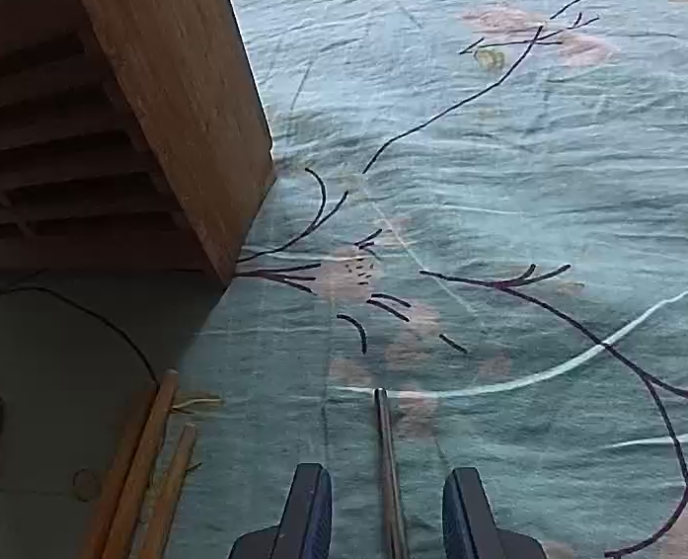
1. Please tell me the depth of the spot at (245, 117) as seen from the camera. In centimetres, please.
19.0 centimetres
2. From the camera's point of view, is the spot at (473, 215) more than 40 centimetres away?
Nope
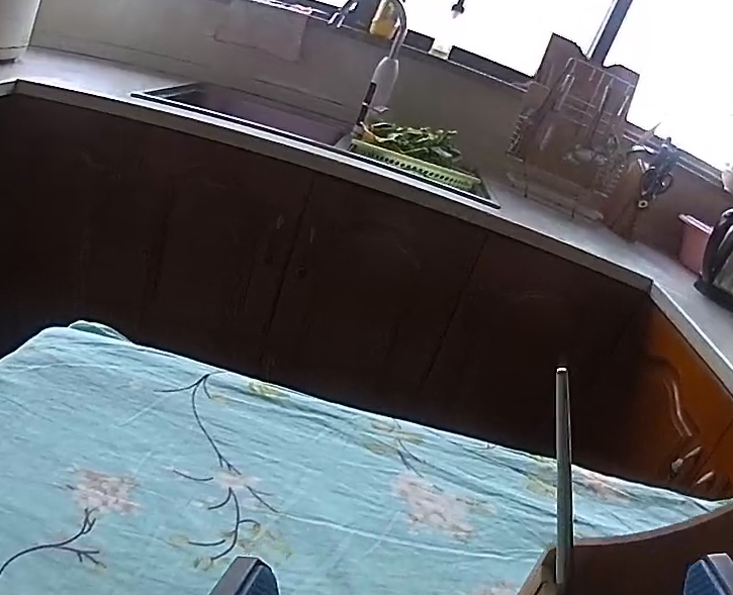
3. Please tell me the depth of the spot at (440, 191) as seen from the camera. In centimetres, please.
124.0 centimetres
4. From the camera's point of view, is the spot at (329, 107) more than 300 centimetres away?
Nope
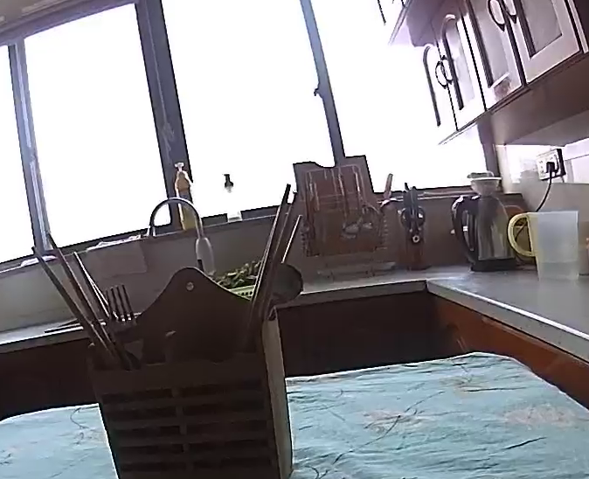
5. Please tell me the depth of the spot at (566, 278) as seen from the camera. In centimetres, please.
107.6 centimetres
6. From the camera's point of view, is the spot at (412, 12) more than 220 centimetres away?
Nope
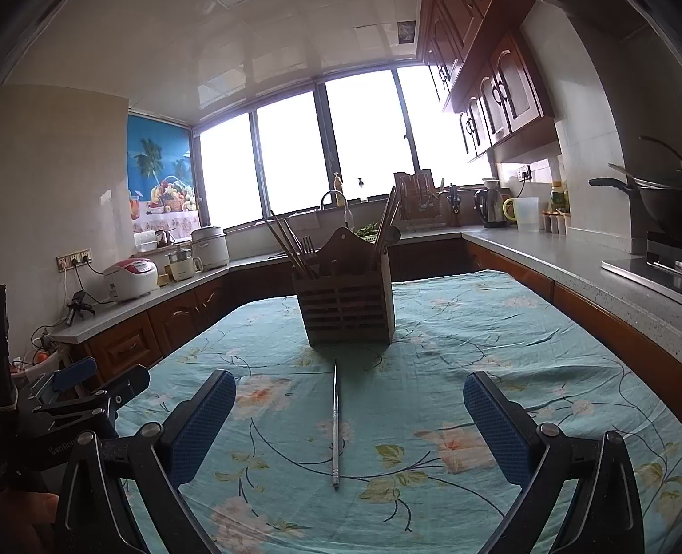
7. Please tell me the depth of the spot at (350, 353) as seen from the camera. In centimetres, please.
37.9 centimetres
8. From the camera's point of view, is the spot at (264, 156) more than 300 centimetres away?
Nope
